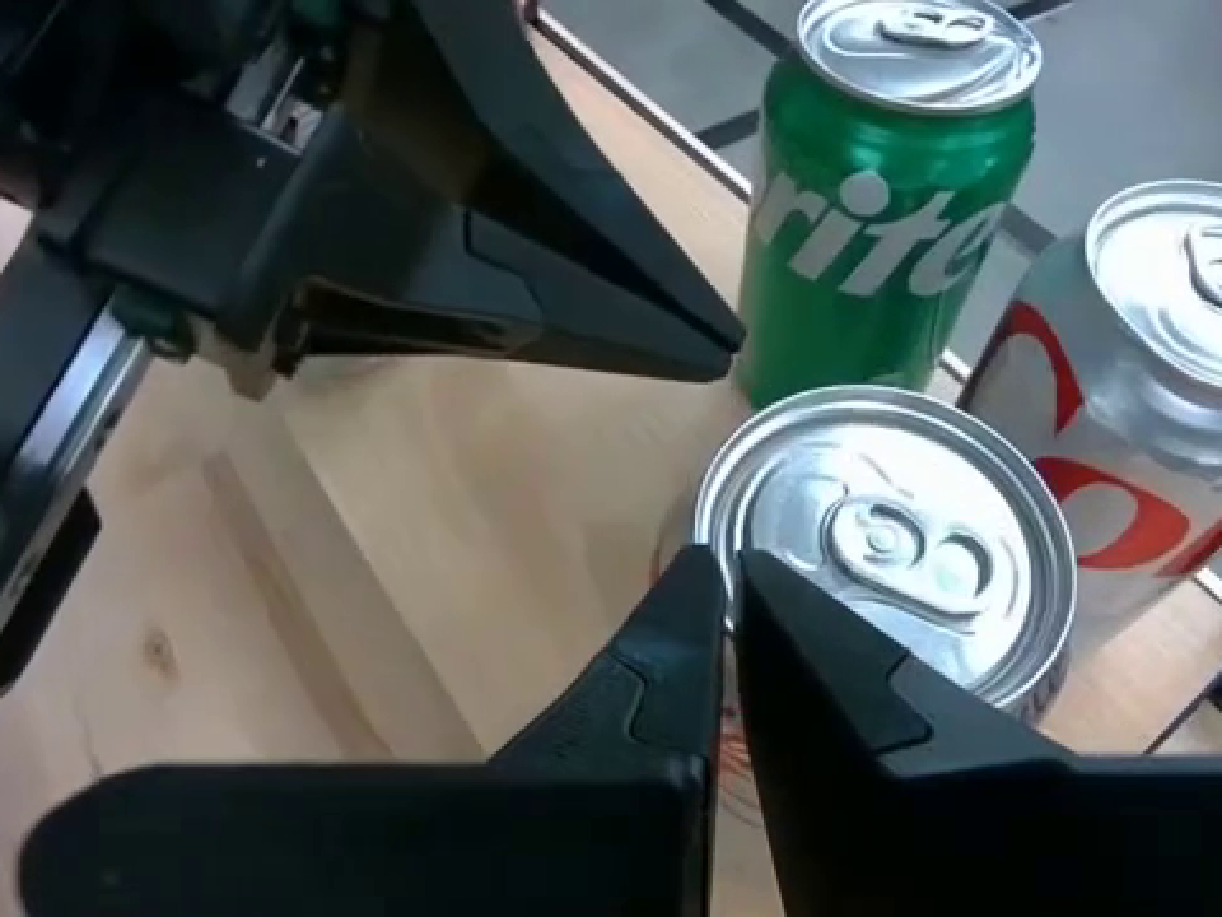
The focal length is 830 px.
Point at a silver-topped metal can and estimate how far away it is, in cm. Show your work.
Position in the image: (864, 482)
Endpoints: (722, 451), (1072, 598)
Span in the image = √((1072 − 722)² + (598 − 451)²) = 380 px
True span ≈ 5.4 cm
Depth = focal length × true span ÷ span in the image = 830 × 5.4 ÷ 380 = 11.8 cm
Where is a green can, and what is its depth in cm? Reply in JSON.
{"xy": [899, 87], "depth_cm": 17.5}
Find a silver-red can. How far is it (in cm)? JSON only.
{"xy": [1197, 342], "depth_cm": 13.8}
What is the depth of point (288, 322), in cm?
11.6
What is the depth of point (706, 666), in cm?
7.3
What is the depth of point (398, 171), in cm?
10.4
